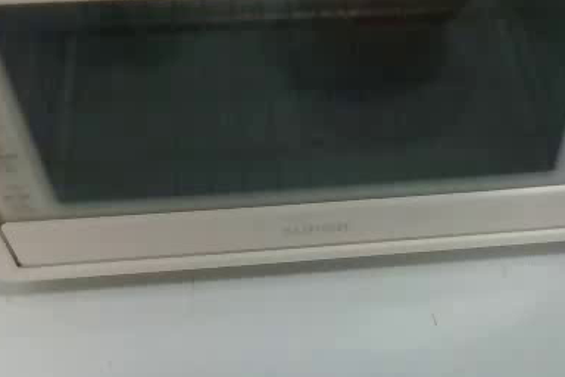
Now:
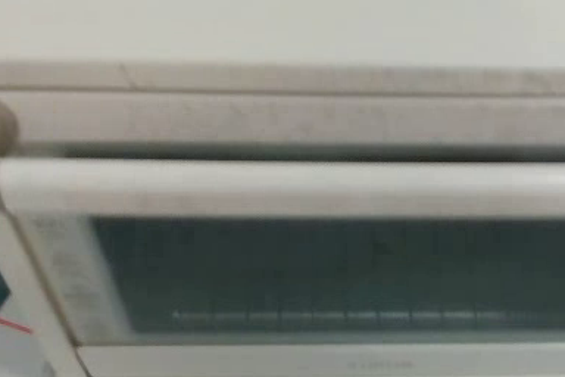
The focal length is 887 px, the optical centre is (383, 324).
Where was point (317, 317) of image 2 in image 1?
[246, 173]
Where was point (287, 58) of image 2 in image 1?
out of view
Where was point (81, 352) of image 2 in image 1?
[6, 231]
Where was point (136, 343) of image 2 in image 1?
[62, 217]
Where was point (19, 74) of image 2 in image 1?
out of view
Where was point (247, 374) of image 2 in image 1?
[182, 251]
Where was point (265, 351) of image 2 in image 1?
[197, 219]
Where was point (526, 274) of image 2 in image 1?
[451, 107]
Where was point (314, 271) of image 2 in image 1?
[237, 114]
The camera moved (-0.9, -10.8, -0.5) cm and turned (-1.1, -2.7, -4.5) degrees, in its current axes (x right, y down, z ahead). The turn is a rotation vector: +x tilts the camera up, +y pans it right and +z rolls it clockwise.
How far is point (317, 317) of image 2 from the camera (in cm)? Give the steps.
Same point in image 1: (246, 173)
Lens distortion: small
Without the rotation = (246, 173) rotated by (1.1, 2.7, 4.5) degrees = (301, 148)
Parallax in y = 148 - 317 = -169 px
Pixels from centre = 148 - 324 = -176 px
Depth = (focal length × move down - pixels from centre × move ahead) / parallax = (887 × (-10.8) - (-176) × (-0.5)) / (-169) = (-9579.6 - 88) / (-169) = -9667.6 / (-169) = 57.2 cm
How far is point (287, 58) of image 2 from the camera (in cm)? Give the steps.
Same point in image 1: out of view, so can't triangulate
Estimated depth ≈ 39.0 cm
